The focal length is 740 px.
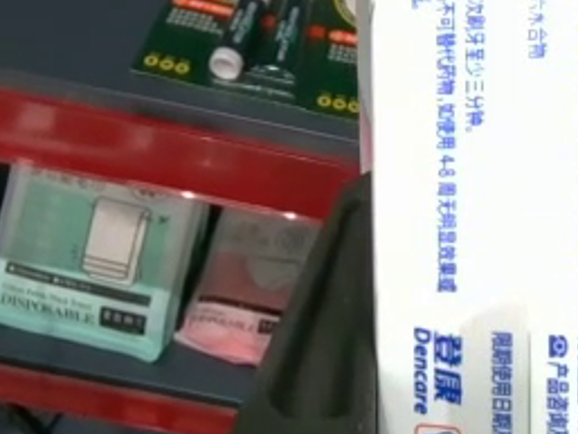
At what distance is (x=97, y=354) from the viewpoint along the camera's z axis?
74.3 cm

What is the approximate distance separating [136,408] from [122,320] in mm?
88

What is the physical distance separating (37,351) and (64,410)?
64 millimetres

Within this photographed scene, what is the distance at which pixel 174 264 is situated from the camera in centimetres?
72.0

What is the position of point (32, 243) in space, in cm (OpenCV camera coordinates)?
(-23.7, 2.6, 73.9)

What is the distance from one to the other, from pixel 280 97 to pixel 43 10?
136 mm

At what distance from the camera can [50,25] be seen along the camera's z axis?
0.404 metres

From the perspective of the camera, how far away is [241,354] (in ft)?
2.391

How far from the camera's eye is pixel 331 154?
0.357 meters

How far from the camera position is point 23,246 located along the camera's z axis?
2.428 feet

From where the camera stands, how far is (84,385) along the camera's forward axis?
0.736 m

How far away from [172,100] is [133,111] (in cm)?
1.9

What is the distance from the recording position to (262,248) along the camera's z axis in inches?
30.39

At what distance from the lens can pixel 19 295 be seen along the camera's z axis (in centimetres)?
74.3

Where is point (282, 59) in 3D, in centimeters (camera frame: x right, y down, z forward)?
(-0.4, -8.0, 38.5)

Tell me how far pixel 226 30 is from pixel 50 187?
40.4 cm

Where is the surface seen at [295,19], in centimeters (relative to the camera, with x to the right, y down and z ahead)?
(0.3, -10.4, 39.8)

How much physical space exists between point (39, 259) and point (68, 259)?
0.027 metres
